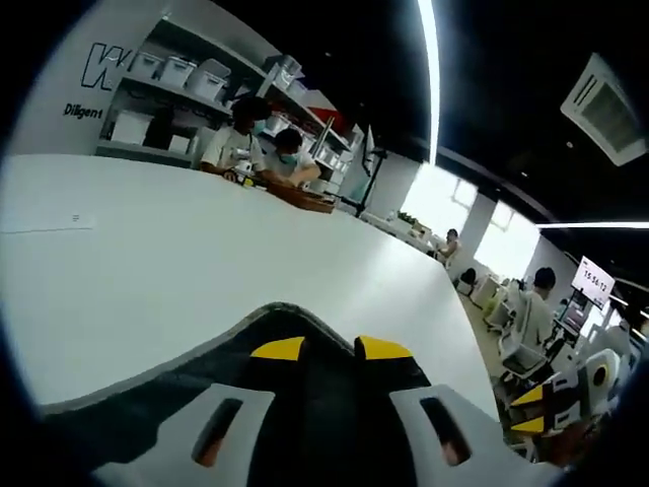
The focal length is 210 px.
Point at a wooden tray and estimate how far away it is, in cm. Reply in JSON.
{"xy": [311, 202], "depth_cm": 100.5}
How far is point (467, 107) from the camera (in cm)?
220.4
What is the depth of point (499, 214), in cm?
430.3
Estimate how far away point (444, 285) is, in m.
0.745
